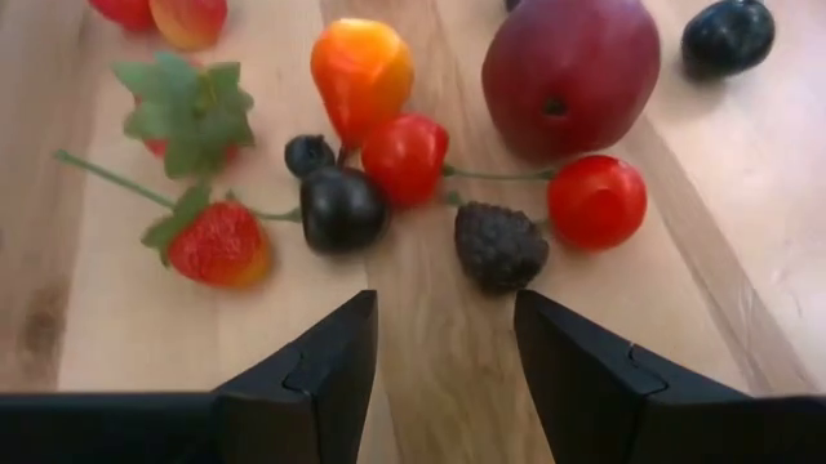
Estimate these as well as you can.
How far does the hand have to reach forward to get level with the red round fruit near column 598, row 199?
11 mm
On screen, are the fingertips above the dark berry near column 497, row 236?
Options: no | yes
no
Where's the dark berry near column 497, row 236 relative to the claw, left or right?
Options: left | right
right
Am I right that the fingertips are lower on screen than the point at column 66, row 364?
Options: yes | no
no
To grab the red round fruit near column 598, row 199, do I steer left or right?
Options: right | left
right
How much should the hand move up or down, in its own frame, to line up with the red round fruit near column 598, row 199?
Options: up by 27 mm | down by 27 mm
up by 27 mm
